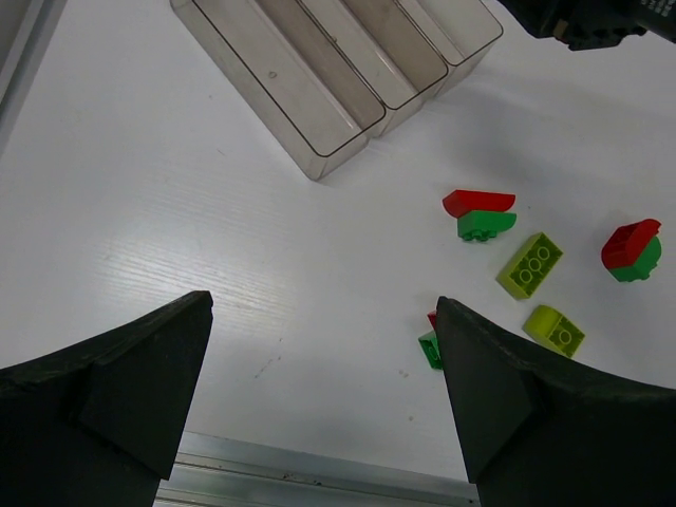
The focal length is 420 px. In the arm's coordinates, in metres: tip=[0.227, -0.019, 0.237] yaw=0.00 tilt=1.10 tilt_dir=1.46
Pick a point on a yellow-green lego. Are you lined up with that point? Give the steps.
Yellow-green lego: at (536, 258)
Spot straight below the gripper: (279, 328)
Gap right in the image: about 0.249 m
Gap up in the image: about 0.071 m
Image right, in the arm's axes = (cos(yaw), sin(yaw)) = (cos(0.00), sin(0.00)) = (1.000, 0.000)
Image up, in the arm's axes = (-sin(yaw), cos(yaw)) = (0.000, 1.000)
Move = gap right * image right + gap up * image up = 0.249 * (1.000, 0.000) + 0.071 * (0.000, 1.000) = (0.249, 0.071) m
Target = tip + move = (0.227, -0.019) + (0.249, 0.071) = (0.476, 0.052) m
Distance to move = sqrt(0.249^2 + 0.071^2) = 0.259 m
Lined up (within 0.02 m)? 0.259 >= 0.02, so no
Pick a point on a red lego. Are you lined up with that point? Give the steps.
Red lego: at (461, 201)
Spot straight below the gripper: (279, 328)
Gap right in the image: about 0.164 m
Gap up in the image: about 0.119 m
Image right, in the arm's axes = (cos(yaw), sin(yaw)) = (cos(0.00), sin(0.00)) = (1.000, 0.000)
Image up, in the arm's axes = (-sin(yaw), cos(yaw)) = (0.000, 1.000)
Move = gap right * image right + gap up * image up = 0.164 * (1.000, 0.000) + 0.119 * (0.000, 1.000) = (0.164, 0.119) m
Target = tip + move = (0.227, -0.019) + (0.164, 0.119) = (0.391, 0.100) m
Distance to move = sqrt(0.164^2 + 0.119^2) = 0.203 m
Lined up (within 0.02 m)? 0.203 >= 0.02, so no
